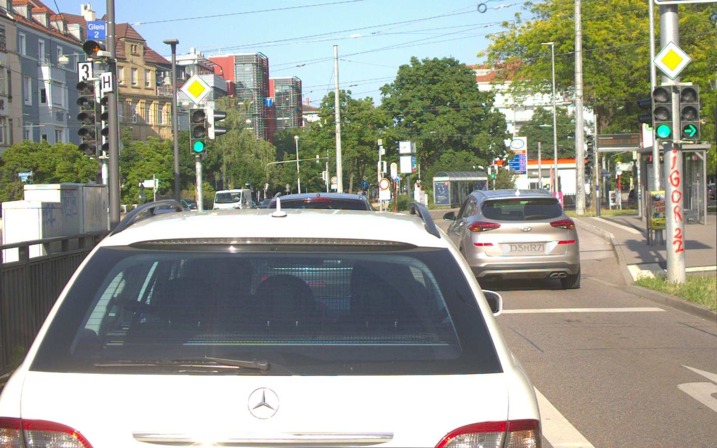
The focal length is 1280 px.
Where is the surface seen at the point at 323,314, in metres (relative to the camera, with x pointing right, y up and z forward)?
(-0.10, -0.28, 3.78)

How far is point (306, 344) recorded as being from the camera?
3.60 m

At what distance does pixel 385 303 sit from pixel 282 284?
0.32 meters

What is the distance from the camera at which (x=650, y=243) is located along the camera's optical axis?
3045 centimetres

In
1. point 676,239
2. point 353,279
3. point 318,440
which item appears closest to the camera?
point 318,440

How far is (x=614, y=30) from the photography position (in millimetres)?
67368

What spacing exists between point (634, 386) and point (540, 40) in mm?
60393

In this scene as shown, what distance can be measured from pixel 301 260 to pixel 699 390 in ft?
23.0

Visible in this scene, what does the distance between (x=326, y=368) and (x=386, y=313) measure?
248 millimetres

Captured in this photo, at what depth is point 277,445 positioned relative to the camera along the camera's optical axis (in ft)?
11.5

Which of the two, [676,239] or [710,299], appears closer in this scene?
[710,299]

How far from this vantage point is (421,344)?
3935mm

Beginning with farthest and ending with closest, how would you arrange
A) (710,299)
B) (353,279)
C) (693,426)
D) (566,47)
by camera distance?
(566,47), (710,299), (693,426), (353,279)

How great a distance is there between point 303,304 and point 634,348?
31.3 feet

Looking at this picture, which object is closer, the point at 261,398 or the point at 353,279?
the point at 261,398

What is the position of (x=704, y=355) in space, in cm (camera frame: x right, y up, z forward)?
(336, -130, 1233)

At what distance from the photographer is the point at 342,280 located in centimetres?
387

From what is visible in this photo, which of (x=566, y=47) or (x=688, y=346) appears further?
(x=566, y=47)

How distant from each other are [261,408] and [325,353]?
258 mm

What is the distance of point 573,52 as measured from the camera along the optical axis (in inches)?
2811

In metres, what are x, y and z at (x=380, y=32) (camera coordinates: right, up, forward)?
(1.12, 8.42, 58.04)

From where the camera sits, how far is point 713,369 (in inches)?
444

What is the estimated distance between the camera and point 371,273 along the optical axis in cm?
389
